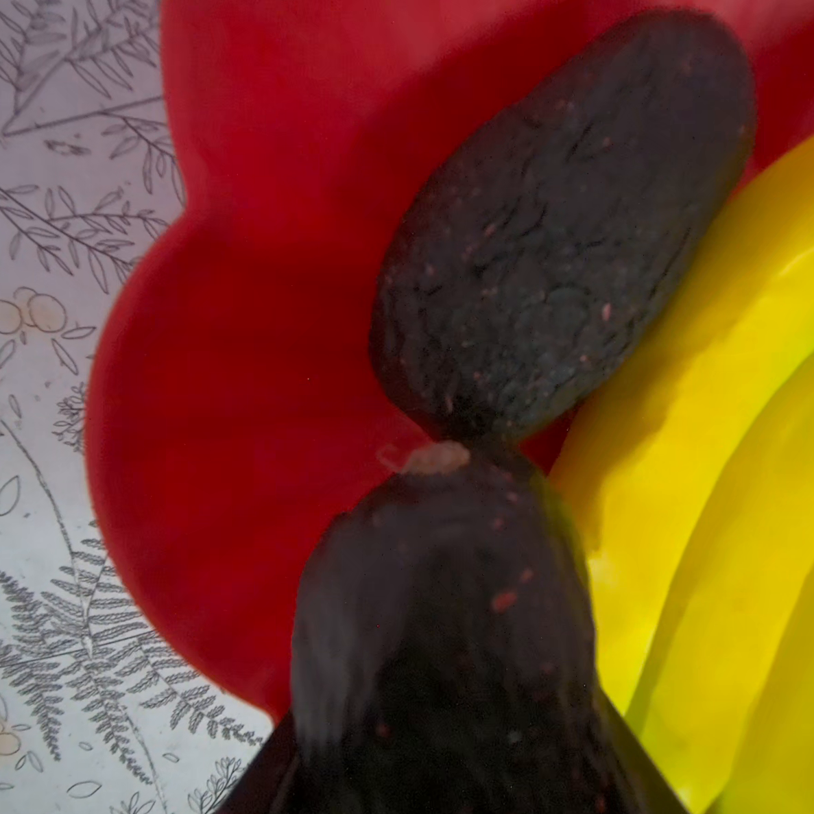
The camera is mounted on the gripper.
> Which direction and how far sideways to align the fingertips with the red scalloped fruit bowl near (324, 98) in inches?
0.9 left
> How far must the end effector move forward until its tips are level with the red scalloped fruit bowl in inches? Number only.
1.5
